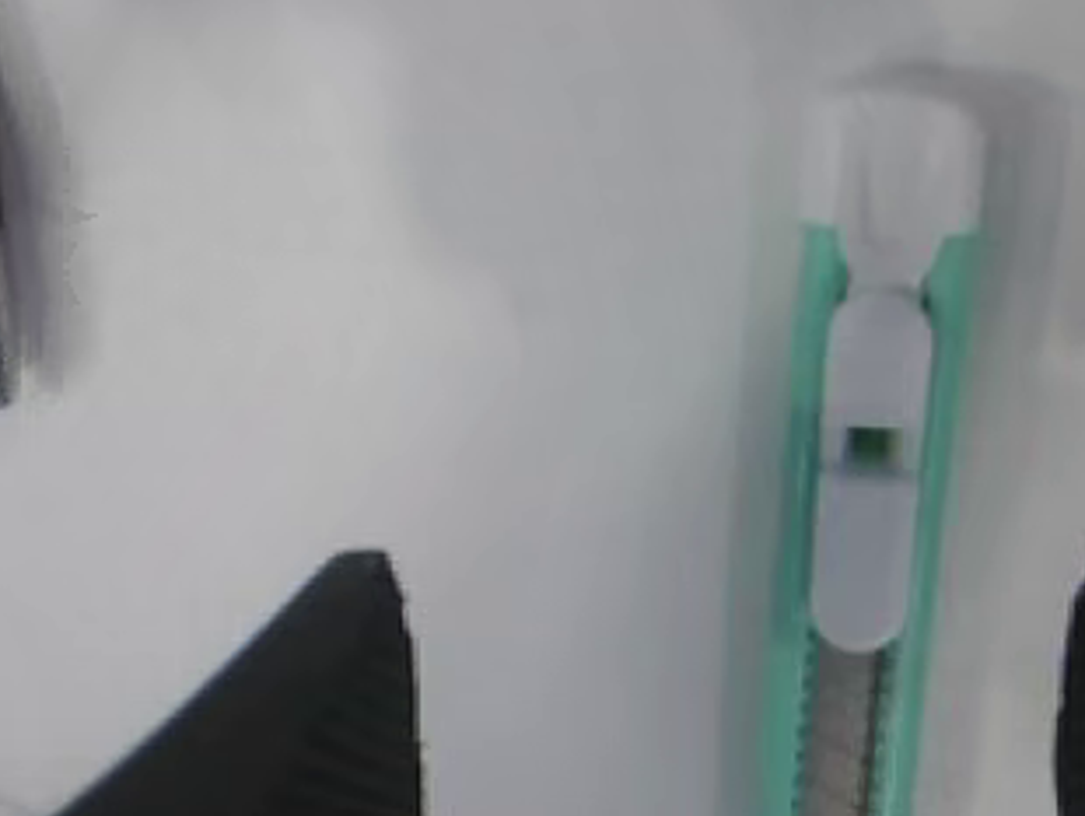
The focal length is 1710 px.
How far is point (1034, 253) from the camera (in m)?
0.160
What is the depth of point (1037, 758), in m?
0.171
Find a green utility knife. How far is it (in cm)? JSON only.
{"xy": [894, 169], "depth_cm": 14.6}
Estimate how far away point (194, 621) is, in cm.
17.0
